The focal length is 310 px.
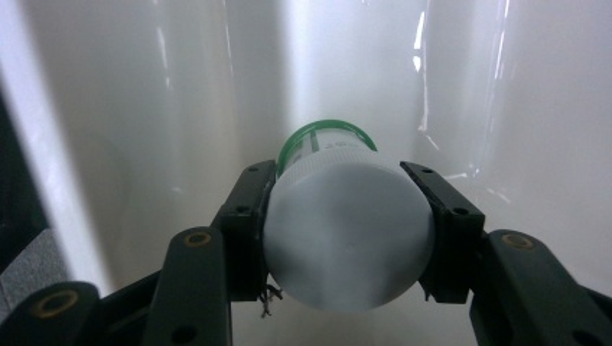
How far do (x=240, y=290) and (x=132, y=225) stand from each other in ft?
0.51

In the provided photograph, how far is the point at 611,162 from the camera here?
0.667ft

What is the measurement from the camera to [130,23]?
161mm

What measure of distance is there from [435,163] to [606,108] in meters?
0.11

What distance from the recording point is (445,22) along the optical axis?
0.551ft

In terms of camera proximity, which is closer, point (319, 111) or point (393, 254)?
point (393, 254)

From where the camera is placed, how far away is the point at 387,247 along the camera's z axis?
0.07 metres

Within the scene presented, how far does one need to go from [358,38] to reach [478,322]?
14.5 centimetres

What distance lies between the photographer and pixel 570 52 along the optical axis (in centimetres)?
17.6

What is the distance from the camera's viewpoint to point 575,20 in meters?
0.17

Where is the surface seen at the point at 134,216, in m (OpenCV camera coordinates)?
(-0.109, 0.028, 0.199)

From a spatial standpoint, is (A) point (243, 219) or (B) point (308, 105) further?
(B) point (308, 105)

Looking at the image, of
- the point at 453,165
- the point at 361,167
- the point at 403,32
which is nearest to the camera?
the point at 361,167

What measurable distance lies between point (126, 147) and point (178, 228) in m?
0.06

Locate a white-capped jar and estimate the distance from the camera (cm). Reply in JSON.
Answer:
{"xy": [347, 238], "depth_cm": 7.5}

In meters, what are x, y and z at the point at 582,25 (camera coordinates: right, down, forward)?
(0.151, -0.081, 0.171)

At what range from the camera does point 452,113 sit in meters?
0.18

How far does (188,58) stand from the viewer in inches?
6.63
